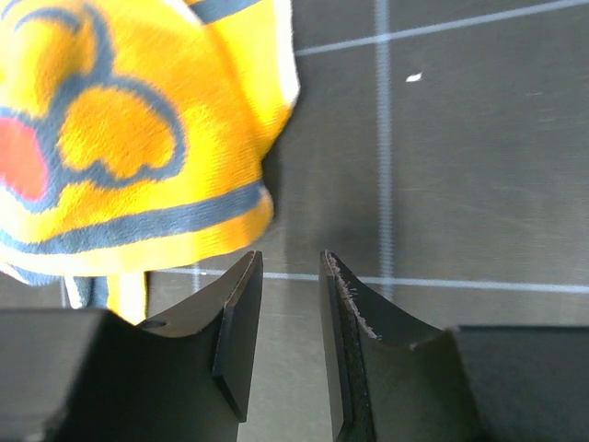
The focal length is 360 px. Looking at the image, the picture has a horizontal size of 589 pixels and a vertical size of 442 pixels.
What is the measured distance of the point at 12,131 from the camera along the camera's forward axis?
130 mm

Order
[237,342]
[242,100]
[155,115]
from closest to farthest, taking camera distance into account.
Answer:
[237,342], [155,115], [242,100]

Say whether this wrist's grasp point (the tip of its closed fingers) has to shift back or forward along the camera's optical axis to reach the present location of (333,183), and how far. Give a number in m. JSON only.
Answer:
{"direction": "forward", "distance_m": 0.020}

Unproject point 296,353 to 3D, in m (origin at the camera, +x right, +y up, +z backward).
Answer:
(0.000, -0.067, -0.181)

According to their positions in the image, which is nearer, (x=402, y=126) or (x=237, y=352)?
(x=237, y=352)

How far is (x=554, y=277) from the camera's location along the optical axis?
0.14 metres

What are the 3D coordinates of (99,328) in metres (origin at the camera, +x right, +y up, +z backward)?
(-0.019, -0.010, -0.034)

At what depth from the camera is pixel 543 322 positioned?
5.59 inches

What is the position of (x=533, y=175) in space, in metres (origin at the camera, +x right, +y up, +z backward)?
(0.094, 0.018, -0.141)

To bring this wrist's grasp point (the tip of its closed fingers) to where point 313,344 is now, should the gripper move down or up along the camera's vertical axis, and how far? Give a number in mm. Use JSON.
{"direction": "down", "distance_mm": 43}

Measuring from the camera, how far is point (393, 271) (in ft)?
0.53

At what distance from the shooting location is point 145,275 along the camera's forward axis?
213 mm

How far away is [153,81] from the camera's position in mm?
147

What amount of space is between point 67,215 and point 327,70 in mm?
126

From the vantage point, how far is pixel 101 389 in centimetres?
3.5

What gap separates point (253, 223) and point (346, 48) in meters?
0.09

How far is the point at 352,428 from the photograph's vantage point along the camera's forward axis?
0.261 ft

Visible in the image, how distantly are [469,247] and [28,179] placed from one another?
0.571 feet

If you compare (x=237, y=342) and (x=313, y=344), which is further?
(x=313, y=344)

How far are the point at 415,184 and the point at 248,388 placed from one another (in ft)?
0.35

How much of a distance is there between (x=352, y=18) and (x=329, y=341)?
0.458 feet

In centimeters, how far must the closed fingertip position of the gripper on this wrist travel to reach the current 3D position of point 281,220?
3.6

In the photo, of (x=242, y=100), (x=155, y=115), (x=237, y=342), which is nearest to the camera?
(x=237, y=342)

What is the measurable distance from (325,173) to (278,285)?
0.06 metres

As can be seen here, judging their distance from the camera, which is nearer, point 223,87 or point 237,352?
point 237,352

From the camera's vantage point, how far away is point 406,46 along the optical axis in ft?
0.51

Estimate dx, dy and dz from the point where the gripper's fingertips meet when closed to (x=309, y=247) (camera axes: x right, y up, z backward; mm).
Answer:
(9, 5, -26)
